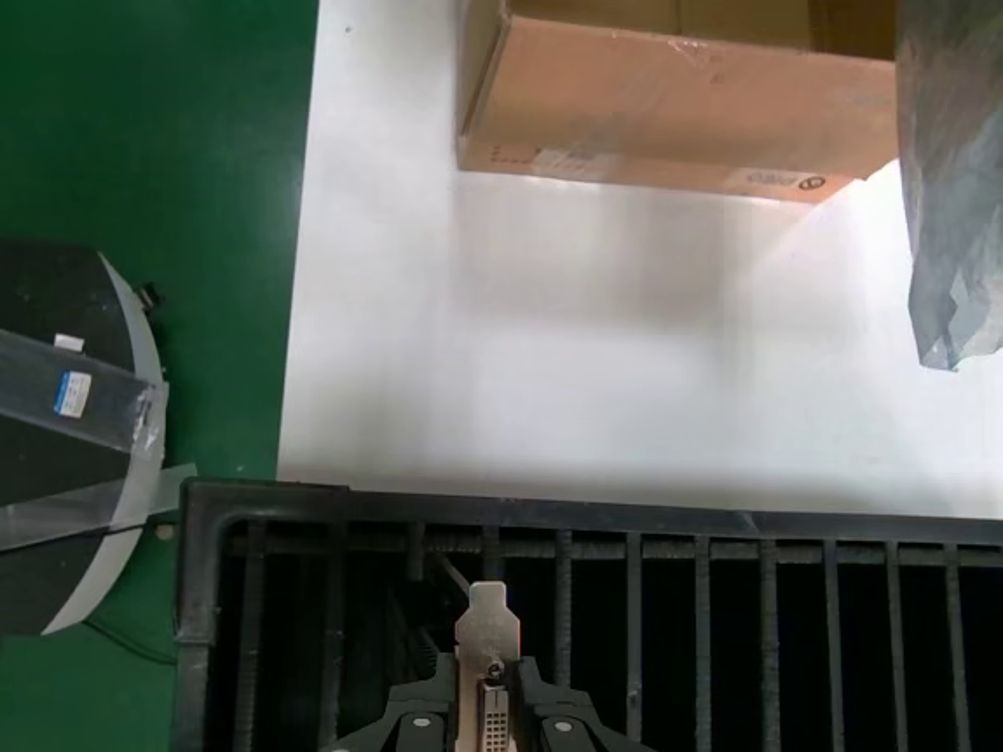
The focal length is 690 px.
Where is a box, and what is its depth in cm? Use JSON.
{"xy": [742, 96], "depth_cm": 40.0}
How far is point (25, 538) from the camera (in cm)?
77.5
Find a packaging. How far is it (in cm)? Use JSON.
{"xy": [16, 376], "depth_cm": 79.5}
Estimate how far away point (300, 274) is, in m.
0.462
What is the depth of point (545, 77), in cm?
38.9
